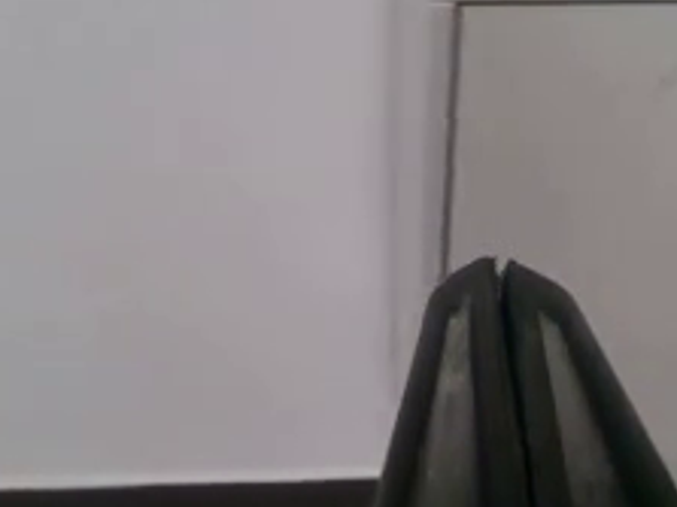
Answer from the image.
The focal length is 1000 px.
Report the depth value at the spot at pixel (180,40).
Somewhere near 75.1 centimetres.
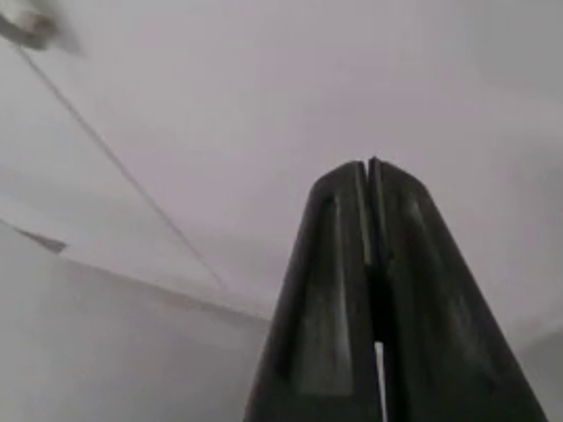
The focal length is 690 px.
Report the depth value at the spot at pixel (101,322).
Somewhere near 96.9 centimetres.
